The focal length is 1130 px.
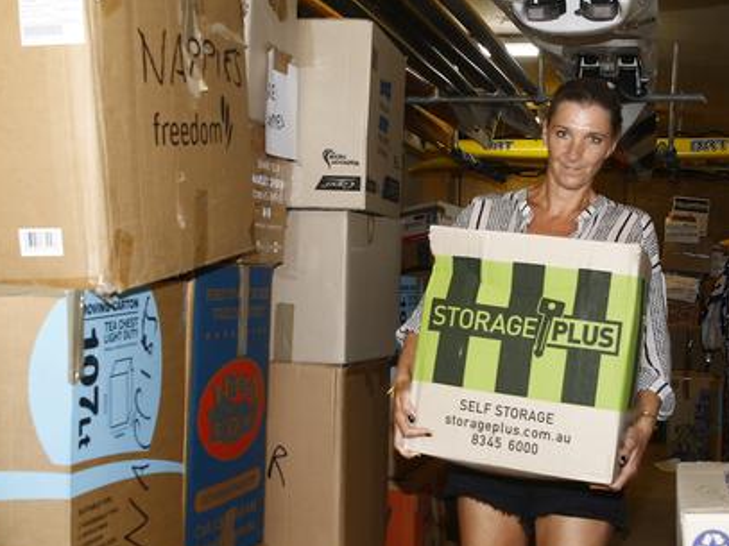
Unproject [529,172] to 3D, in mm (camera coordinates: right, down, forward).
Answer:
(1343, -817, 9250)

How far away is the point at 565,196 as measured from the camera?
2.32 meters

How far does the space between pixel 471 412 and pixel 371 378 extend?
97cm

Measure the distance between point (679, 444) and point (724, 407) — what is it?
73 cm

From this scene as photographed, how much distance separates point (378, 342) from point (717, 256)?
297 inches

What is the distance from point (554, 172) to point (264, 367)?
0.82m

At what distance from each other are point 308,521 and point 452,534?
1.61 m

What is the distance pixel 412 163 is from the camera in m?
7.75

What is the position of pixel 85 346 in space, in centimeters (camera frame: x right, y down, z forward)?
(-43, 11, 175)

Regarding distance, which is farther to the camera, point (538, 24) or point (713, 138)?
point (713, 138)

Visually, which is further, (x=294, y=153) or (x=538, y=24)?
(x=538, y=24)

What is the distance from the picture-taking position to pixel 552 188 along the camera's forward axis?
7.64 ft

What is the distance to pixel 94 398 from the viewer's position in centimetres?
178

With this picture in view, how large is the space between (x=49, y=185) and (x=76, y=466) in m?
0.43

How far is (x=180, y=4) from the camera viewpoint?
197 centimetres

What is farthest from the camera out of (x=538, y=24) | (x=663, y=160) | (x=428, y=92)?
(x=663, y=160)

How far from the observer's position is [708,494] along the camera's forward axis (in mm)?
1806

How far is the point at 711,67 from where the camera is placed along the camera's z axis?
24.0 ft

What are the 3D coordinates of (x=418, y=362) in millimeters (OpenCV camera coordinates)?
(98, 164, 2068)

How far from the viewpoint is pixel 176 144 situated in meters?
1.95

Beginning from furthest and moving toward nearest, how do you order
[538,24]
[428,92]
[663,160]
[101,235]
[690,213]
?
[690,213] → [663,160] → [428,92] → [538,24] → [101,235]

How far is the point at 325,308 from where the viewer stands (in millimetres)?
2776

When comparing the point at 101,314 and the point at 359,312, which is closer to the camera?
the point at 101,314
